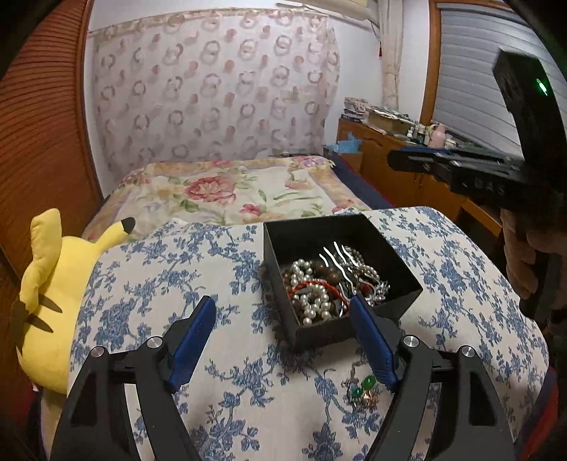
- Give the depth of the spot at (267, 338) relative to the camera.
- 191mm
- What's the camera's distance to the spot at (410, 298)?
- 174mm
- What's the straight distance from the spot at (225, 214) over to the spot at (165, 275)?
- 610mm
